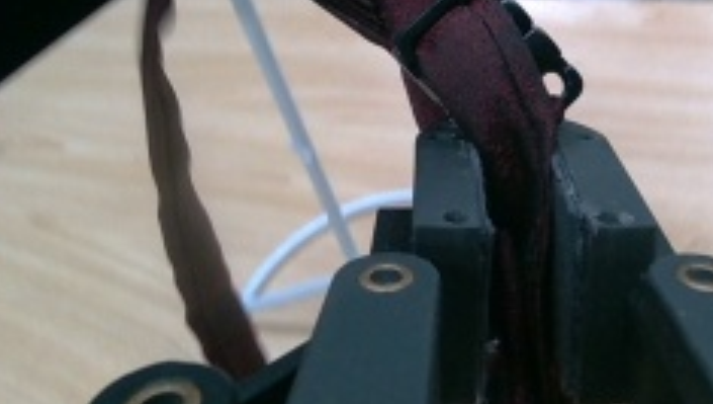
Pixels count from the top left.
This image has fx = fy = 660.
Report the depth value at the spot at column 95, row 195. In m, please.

I'd estimate 0.396 meters.

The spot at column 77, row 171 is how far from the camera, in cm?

Estimated at 42.0 centimeters.

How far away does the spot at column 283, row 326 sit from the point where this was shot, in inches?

It's about 11.3 inches away.

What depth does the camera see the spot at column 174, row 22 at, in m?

Around 0.530 meters.

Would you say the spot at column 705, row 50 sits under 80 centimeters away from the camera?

yes

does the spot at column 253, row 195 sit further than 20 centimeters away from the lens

yes

